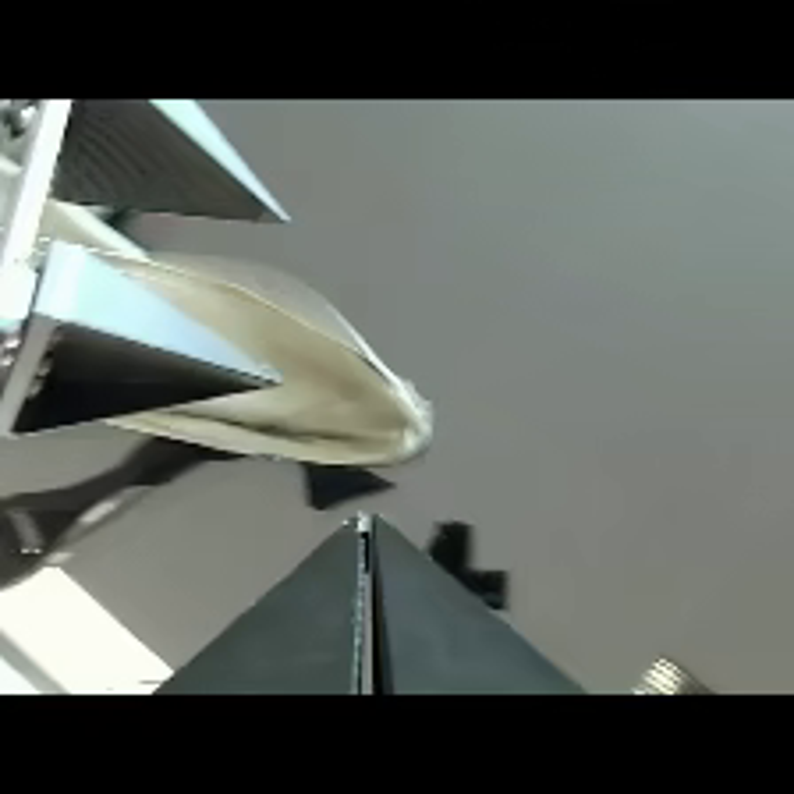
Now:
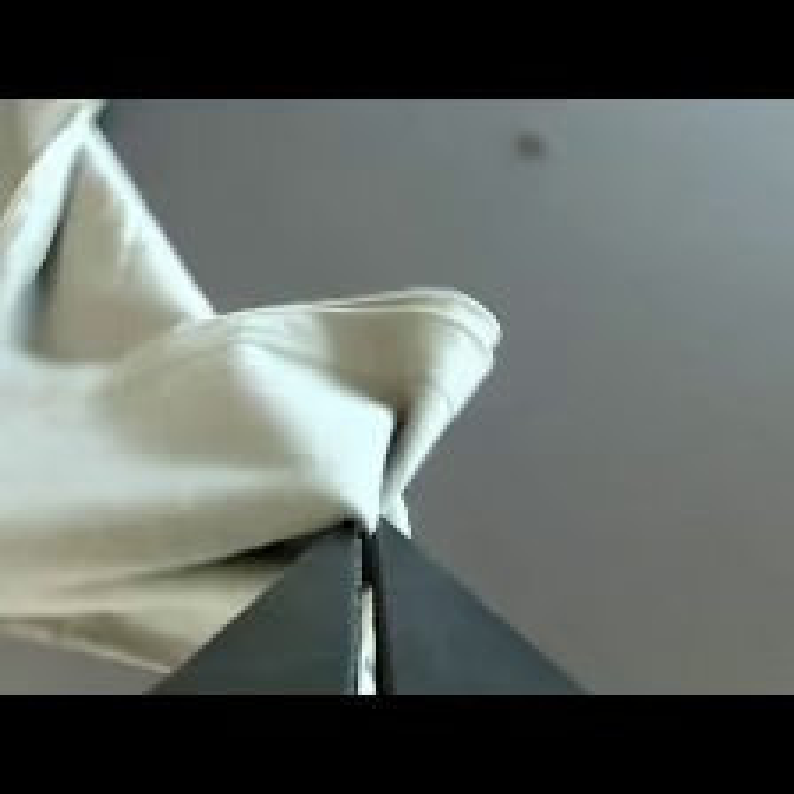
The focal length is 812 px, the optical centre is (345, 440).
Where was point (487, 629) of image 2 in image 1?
on the gripper
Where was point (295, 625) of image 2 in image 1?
on the gripper
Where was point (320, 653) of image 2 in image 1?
on the gripper
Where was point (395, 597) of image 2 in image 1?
on the gripper
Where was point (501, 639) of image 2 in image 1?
on the gripper
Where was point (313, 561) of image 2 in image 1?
on the gripper
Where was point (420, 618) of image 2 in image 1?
on the gripper
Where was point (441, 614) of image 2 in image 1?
on the gripper
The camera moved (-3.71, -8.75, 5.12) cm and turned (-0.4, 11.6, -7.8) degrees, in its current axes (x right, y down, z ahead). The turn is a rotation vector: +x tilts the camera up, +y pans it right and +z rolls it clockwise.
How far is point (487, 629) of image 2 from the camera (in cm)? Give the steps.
Match in image 1: it moves with the camera, so can't triangulate
Depth ≈ 11.8 cm
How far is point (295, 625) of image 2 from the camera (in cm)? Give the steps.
Match in image 1: it moves with the camera, so can't triangulate
Depth ≈ 11.5 cm
